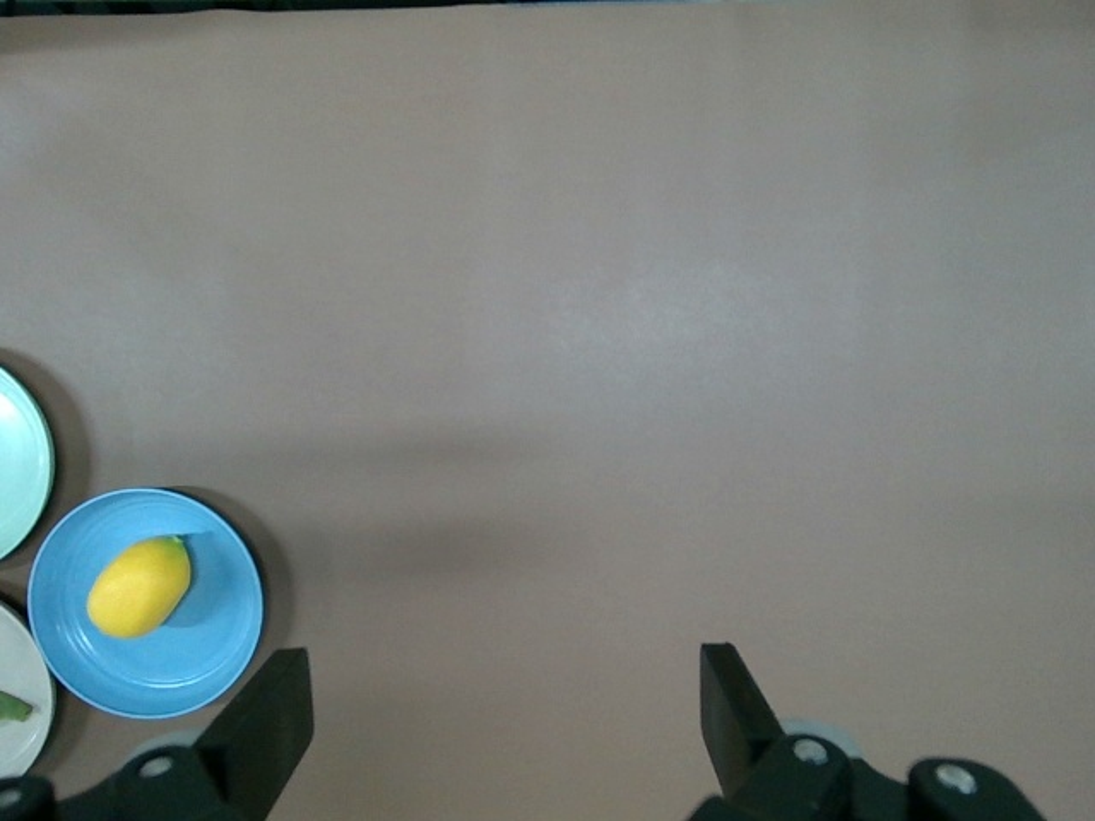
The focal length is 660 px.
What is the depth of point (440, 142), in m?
0.550
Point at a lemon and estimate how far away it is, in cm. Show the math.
Pixel: (139, 589)
Edge pixels: (115, 558), (169, 613)
Size in pixels = sqrt((169 - 115)**2 + (613 - 558)**2) = 77 px
Real size ~ 6.0 cm
Depth = focal length * real size / size in pixels = 660 * 6.0 / 77 = 51.4 cm
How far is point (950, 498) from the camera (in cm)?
56.1
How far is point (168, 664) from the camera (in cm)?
57.1
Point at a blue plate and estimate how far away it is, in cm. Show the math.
Pixel: (165, 674)
Edge pixels: (28, 603), (262, 603)
Size in pixels = 262 - 28 = 234 px
Real size ~ 19.3 cm
Depth = focal length * real size / size in pixels = 660 * 19.3 / 234 = 54.4 cm
